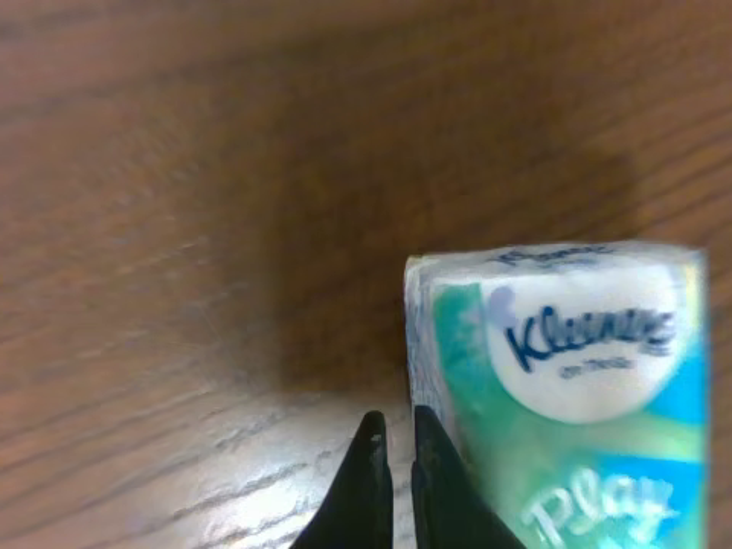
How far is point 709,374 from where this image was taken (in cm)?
11.4

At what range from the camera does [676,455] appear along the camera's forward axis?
0.09 m

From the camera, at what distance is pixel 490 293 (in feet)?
0.27

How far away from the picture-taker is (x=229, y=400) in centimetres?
11.5

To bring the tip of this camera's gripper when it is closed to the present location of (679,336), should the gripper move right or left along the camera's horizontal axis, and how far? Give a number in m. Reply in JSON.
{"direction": "right", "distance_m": 0.051}

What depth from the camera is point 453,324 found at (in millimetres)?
84

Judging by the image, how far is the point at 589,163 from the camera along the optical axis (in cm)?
10.9

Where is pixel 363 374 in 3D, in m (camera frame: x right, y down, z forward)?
(0.000, 0.023, 0.114)

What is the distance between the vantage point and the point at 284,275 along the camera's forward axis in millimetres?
112

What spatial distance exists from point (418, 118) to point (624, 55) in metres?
0.05

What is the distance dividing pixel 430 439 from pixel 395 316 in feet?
0.13

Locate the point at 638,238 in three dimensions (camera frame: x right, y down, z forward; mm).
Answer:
(62, -8, 110)

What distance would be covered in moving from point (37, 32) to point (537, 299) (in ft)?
0.38

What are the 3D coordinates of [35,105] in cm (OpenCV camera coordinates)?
(-7.1, -3.6, 10.9)

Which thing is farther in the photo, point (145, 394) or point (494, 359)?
point (145, 394)

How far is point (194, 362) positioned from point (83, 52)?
0.07 m

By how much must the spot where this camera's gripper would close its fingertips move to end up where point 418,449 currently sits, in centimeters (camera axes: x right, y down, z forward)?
(0.4, -0.7, -1.8)

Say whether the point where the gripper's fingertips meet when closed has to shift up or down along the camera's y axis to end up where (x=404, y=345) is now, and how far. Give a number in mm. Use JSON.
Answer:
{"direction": "up", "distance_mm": 18}

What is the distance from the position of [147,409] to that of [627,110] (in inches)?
5.05

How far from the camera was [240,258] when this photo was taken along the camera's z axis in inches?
4.40

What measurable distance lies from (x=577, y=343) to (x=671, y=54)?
7.2 cm

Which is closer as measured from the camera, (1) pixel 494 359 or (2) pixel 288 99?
(1) pixel 494 359

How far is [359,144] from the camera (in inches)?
4.28

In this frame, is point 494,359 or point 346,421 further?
point 346,421

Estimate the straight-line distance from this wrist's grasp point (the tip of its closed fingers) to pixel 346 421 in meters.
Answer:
0.02
